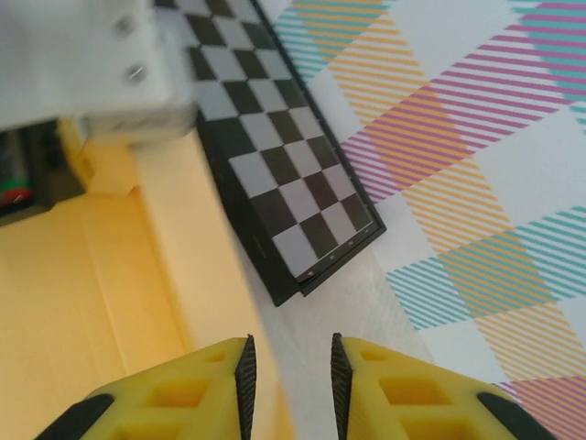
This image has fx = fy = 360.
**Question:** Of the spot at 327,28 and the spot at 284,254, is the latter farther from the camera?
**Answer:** no

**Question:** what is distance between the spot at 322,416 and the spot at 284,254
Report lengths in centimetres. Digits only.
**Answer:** 15.4

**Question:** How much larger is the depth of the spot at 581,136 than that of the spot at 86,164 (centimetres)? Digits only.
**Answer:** 14.7

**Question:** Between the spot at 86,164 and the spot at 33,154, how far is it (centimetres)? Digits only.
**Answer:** 4.1

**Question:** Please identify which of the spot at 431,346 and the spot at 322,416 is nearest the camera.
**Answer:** spot at 322,416

